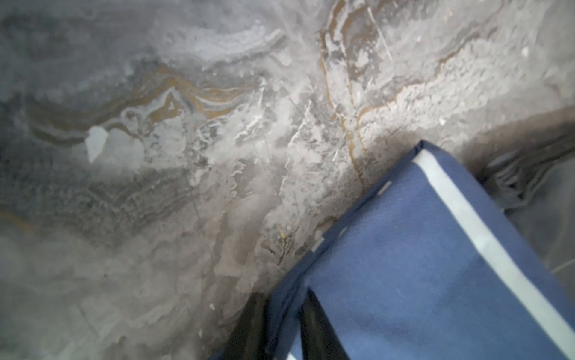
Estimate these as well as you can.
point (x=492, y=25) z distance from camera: 12 centimetres
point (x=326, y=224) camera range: 10 centimetres
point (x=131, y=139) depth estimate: 8 centimetres
